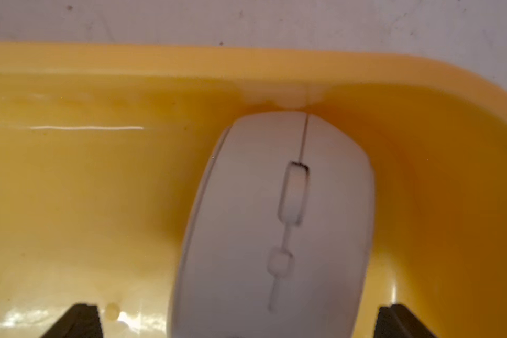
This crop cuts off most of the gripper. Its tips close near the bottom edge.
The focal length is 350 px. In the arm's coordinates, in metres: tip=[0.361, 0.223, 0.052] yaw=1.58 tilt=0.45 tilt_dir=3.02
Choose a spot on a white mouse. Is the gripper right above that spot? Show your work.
White mouse: pixel (276, 246)
Going straight down, the gripper lands at: (250, 326)
Offset right in the image ≈ 0.006 m
Offset up in the image ≈ 0.022 m
Image right, in the arm's axes = (cos(yaw), sin(yaw)) = (cos(1.58), sin(1.58)) = (-0.009, 1.000)
Image up, in the arm's axes = (-sin(yaw), cos(yaw)) = (-1.000, -0.009)
Move = offset right × image right + offset up × image up = 0.006 × (-0.009, 1.000) + 0.022 × (-1.000, -0.009) = (-0.022, 0.006) m
New position = tip + move = (0.361, 0.223) + (-0.022, 0.006) = (0.339, 0.229) m
Distance to move = √((-0.022)² + 0.006²) = 0.023 m
Lined up (within 0.02 m)? 0.023 ≥ 0.02, so no
